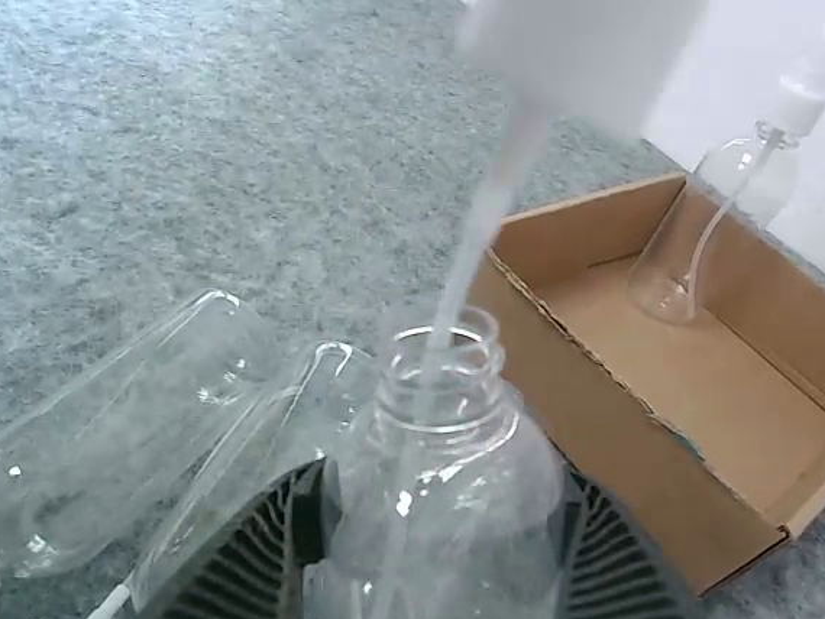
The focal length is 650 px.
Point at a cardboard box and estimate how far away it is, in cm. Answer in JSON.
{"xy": [725, 425], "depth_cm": 30.5}
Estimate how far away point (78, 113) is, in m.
0.325
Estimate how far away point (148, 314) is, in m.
0.253
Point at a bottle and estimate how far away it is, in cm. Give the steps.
Location: (744, 180)
Endpoints: (715, 147), (785, 203)
Apparent size = √((785 - 715)² + (203 - 147)²) = 90 px
Actual size ≈ 4.0 cm
Depth = focal length · actual size / apparent size = 650 · 4.0 / 90 = 28.9 cm
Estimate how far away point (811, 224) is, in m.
0.442
